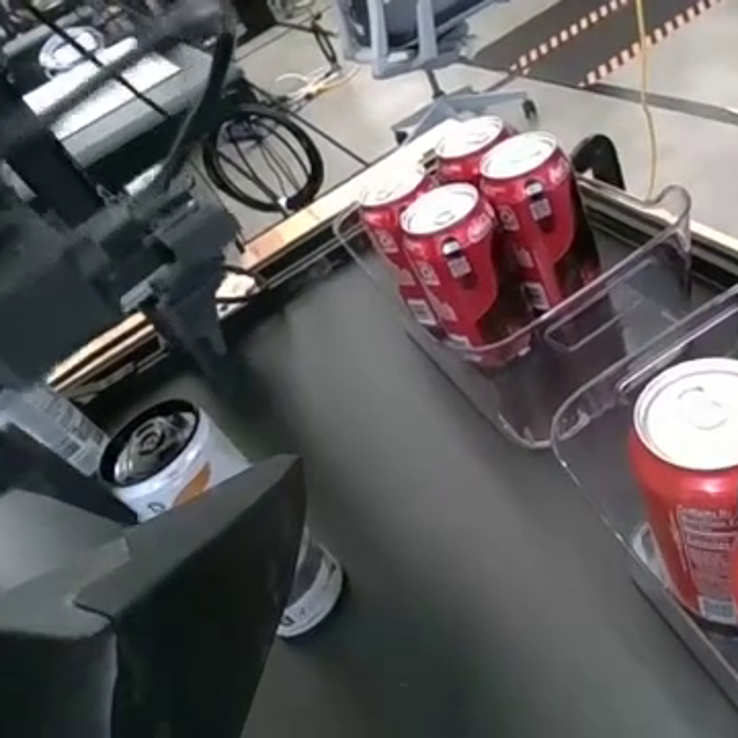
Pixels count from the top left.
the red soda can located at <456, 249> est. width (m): 0.059
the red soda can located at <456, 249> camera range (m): 0.427
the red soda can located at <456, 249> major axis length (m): 0.130
